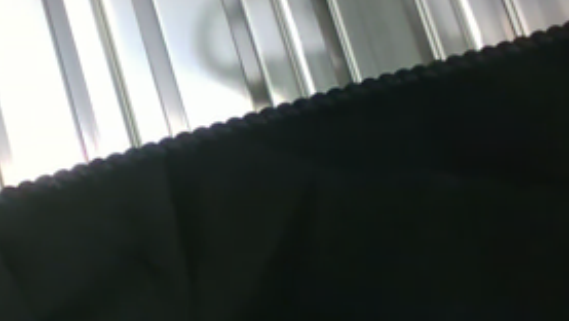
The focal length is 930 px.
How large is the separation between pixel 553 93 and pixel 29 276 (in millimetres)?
245

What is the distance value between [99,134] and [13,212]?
0.169 ft

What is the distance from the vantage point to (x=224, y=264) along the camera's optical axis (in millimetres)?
396

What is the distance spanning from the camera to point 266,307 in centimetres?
39.3

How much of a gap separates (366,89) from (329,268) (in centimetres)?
8.3

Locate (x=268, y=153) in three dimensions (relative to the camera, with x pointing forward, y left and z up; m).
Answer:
(0.410, 0.007, 0.003)

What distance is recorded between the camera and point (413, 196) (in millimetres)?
411

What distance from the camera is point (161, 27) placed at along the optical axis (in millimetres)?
425

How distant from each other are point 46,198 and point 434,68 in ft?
0.60

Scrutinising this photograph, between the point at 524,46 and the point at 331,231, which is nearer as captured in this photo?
the point at 331,231

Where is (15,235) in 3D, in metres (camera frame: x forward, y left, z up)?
(0.390, 0.115, -0.032)

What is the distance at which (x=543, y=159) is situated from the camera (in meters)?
0.42

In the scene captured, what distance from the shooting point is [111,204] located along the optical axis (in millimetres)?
397

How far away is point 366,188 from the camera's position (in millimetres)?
410

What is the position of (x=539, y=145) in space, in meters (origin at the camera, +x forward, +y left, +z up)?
(0.422, -0.112, 0.006)

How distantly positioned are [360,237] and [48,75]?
15.8 centimetres

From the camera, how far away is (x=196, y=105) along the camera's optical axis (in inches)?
16.43

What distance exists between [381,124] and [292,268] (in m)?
0.08

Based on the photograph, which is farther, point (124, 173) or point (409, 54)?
point (409, 54)

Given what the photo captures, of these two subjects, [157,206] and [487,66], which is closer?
[157,206]

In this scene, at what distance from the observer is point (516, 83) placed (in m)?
0.43
